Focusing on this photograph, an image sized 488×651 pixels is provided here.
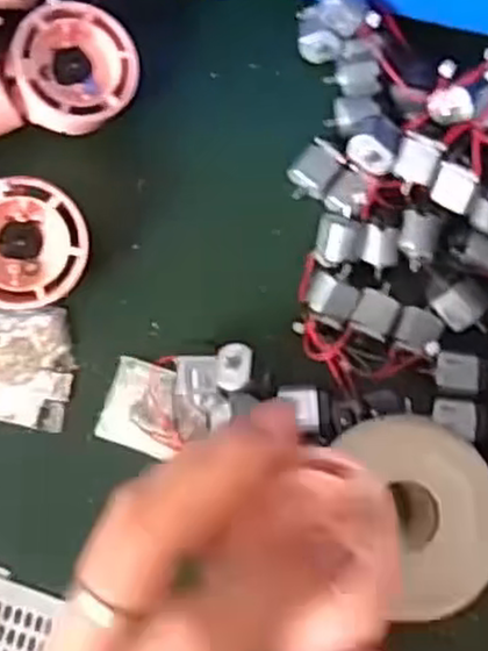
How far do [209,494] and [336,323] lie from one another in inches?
5.92

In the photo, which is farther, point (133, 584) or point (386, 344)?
point (386, 344)

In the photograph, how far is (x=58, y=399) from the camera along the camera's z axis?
0.37 m

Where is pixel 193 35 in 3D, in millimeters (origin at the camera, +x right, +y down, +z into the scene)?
(-24, -137, 387)

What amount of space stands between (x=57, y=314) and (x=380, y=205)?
0.490ft

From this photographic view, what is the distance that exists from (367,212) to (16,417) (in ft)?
0.57

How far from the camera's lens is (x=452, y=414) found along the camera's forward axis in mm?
347

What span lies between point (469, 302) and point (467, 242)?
2.9 centimetres

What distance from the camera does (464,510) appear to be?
0.29m

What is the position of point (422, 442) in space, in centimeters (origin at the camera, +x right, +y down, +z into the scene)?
(6.1, 3.9, 29.5)

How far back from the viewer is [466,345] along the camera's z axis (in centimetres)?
36.9

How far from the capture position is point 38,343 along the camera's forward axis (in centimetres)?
37.0

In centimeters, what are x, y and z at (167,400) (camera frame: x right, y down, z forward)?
(-3.2, 3.1, 36.3)

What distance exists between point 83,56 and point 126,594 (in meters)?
0.25

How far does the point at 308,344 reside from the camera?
0.36 metres

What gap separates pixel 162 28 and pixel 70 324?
0.14 m

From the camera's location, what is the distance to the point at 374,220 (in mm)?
358

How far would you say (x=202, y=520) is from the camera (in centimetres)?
21.8

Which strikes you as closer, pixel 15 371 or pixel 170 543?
pixel 170 543

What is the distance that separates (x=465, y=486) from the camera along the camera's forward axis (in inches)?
11.48
